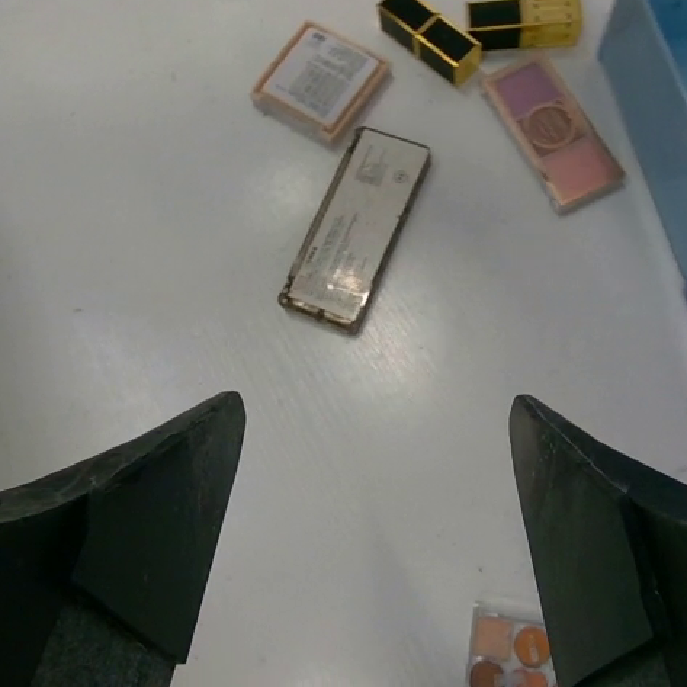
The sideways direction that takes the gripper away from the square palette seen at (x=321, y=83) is right.
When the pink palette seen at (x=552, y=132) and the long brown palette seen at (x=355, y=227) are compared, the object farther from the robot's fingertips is the pink palette.
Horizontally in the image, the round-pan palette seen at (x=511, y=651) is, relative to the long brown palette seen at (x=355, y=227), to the right.
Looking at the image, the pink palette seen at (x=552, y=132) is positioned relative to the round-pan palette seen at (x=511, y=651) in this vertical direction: up.
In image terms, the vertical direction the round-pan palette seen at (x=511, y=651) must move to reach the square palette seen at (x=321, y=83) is up.
